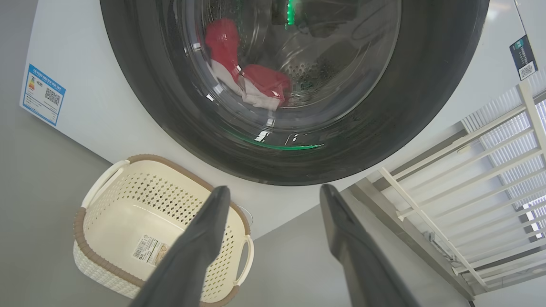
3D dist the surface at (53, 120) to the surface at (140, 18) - 33.3cm.
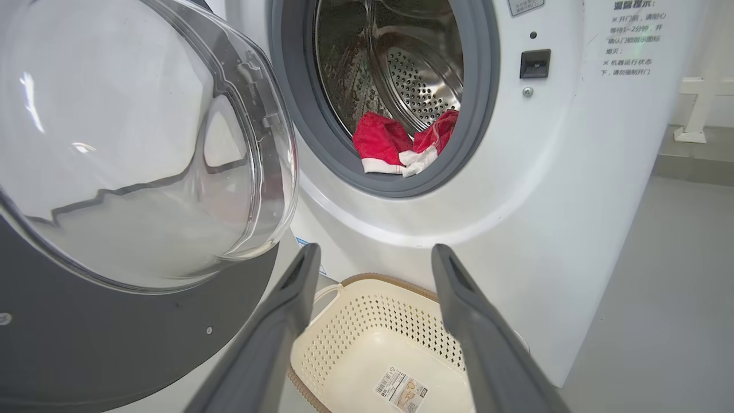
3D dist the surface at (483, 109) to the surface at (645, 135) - 12.8cm.
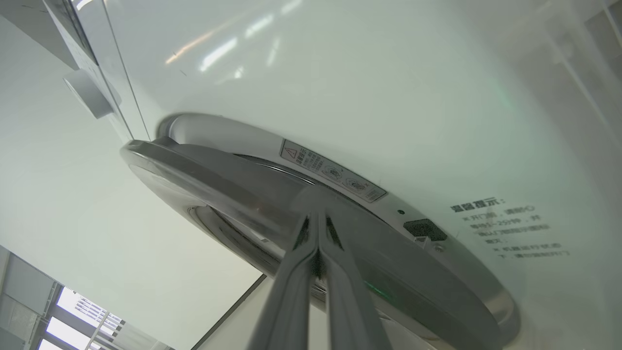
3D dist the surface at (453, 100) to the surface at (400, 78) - 1.8cm.
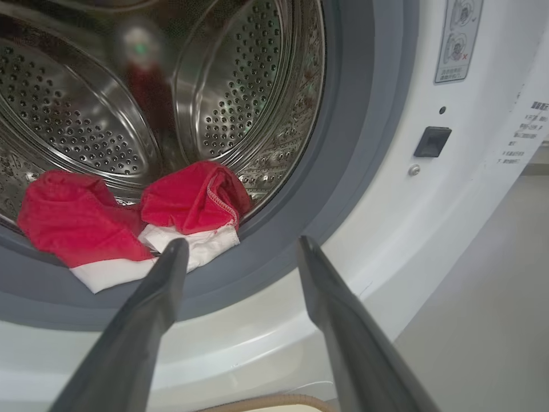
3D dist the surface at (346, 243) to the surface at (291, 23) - 36.3cm.
